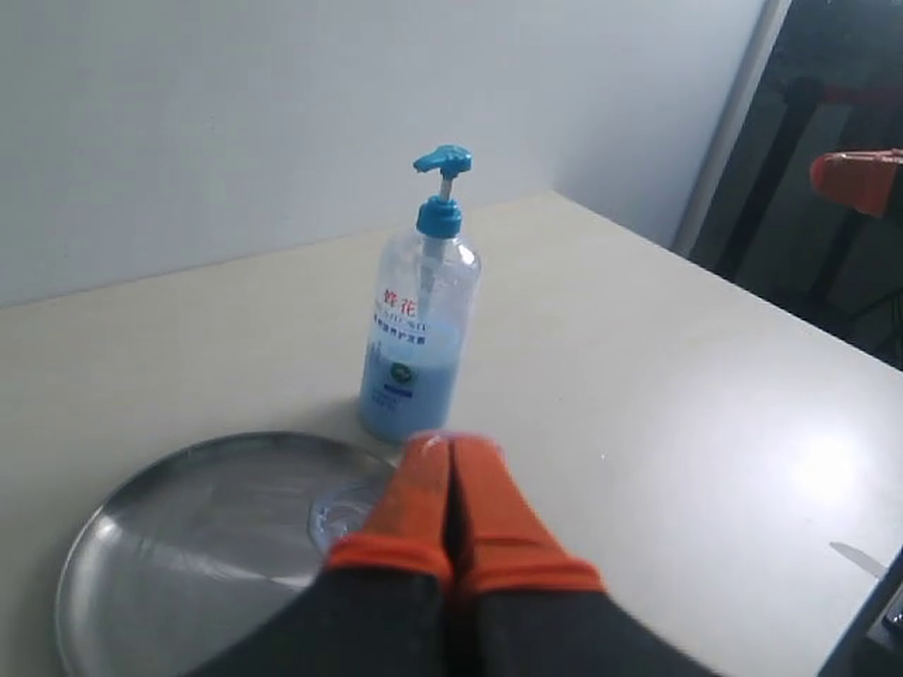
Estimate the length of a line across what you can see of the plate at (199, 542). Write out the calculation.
Actual size ≈ 23.6 cm
Opposite edges: (60, 653), (341, 443)
Size in the image = sqrt((341 - 60)^2 + (653 - 443)^2) = 351 px
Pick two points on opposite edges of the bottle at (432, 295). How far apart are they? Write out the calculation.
Actual size ≈ 7.6 cm
Opposite edges: (377, 284), (470, 304)
Size in the image = sqrt((470 - 377)^2 + (304 - 284)^2) = 95 px
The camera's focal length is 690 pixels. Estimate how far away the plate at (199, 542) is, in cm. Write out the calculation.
Depth = focal length * actual size / size in the image = 690 * 23.6 / 351 = 46.4 cm
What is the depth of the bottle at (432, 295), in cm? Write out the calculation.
Depth = focal length * actual size / size in the image = 690 * 7.6 / 95 = 55.2 cm
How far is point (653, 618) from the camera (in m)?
0.499
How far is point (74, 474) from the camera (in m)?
0.532
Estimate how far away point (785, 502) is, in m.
0.624
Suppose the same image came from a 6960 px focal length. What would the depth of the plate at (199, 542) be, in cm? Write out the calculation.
Depth = focal length * actual size / size in the image = 6960 * 23.6 / 351 = 468.0 cm
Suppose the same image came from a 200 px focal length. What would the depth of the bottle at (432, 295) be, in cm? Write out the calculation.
Depth = focal length * actual size / size in the image = 200 * 7.6 / 95 = 16.0 cm
